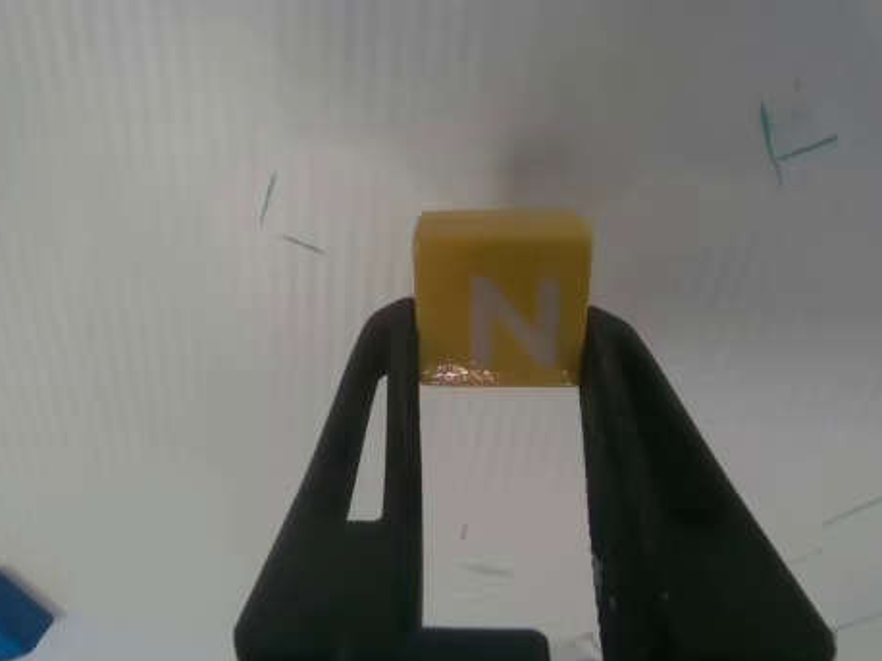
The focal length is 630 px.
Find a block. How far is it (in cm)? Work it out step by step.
Position in the image: (501, 259)
Endpoints: (502, 211), (502, 384)
Span in pixels = 384 − 211 = 173 px
Actual span ≈ 3.2 cm
Distance from the camera = focal length × actual span / span in pixels = 630 × 3.2 / 173 = 11.7 cm
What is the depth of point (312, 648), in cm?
6.6
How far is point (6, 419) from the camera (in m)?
0.185
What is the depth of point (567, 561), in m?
0.198
